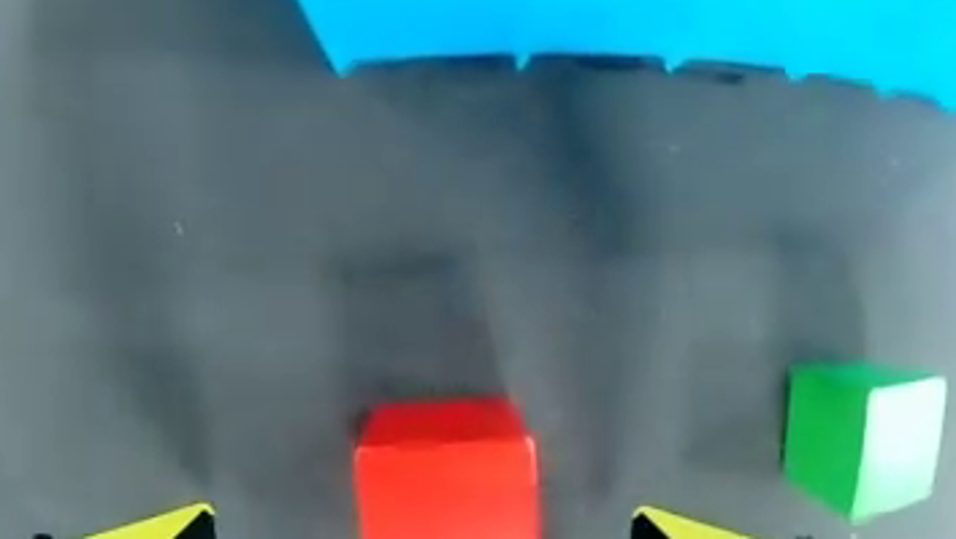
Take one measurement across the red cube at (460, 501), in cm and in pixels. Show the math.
Real size ≈ 2.9 cm
Edge pixels: (358, 501), (537, 501)
Apparent size = 537 - 358 = 179 px
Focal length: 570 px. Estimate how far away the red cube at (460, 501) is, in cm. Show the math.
Depth = focal length × real size / apparent size = 570 × 2.9 / 179 = 9.2 cm
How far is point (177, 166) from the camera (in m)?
0.112
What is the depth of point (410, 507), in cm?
8.9
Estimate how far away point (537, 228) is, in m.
0.112
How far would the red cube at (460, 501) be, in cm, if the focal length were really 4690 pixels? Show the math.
Depth = focal length × real size / apparent size = 4690 × 2.9 / 179 = 76.0 cm
